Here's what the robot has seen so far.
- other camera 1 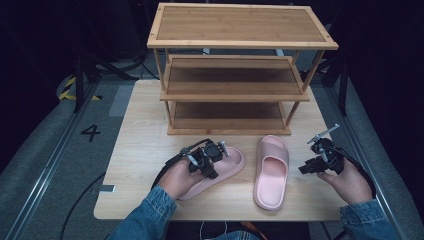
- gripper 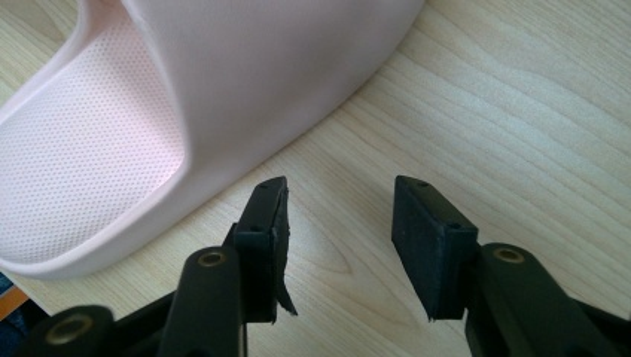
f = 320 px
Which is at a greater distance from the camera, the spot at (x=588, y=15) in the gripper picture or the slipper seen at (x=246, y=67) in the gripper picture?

Measured from the camera, the farther of the spot at (x=588, y=15) in the gripper picture and the slipper seen at (x=246, y=67) in the gripper picture is the spot at (x=588, y=15) in the gripper picture.

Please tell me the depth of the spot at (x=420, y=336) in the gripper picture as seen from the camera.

From the lens, the spot at (x=420, y=336) in the gripper picture is about 15.1 cm away.

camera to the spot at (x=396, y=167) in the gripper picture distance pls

Measured from the camera, the spot at (x=396, y=167) in the gripper picture is 15.4 cm away.

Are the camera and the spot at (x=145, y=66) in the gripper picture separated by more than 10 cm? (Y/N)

Y

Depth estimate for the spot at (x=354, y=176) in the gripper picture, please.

Along the camera's viewing axis, the spot at (x=354, y=176) in the gripper picture is 15.6 cm out.

